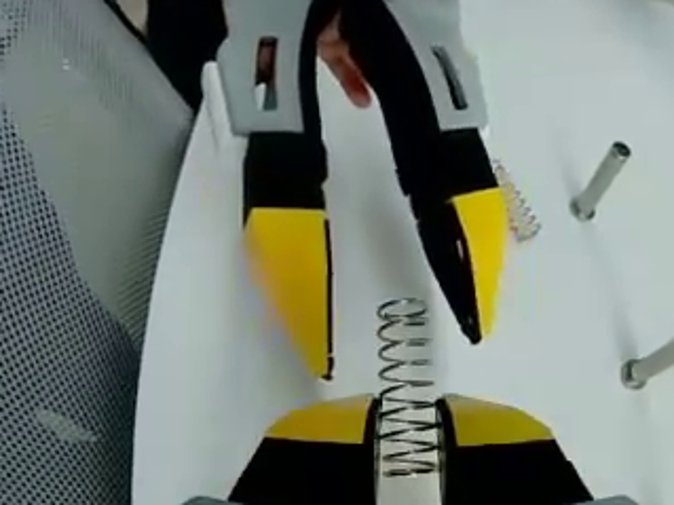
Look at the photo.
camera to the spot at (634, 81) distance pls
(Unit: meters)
approx. 0.339m
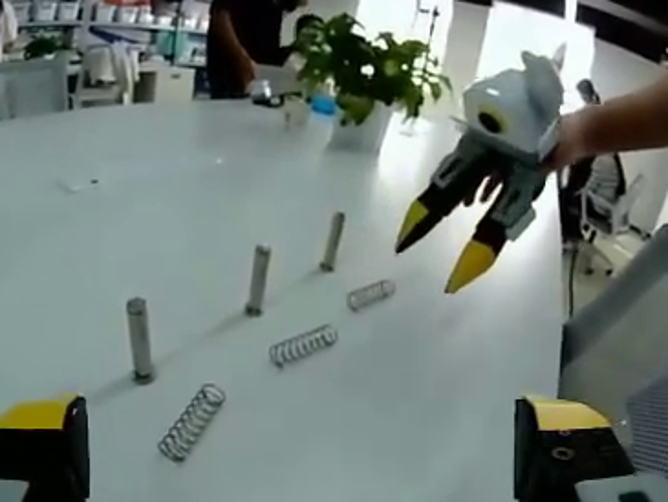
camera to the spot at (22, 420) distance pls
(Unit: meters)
approx. 0.069m
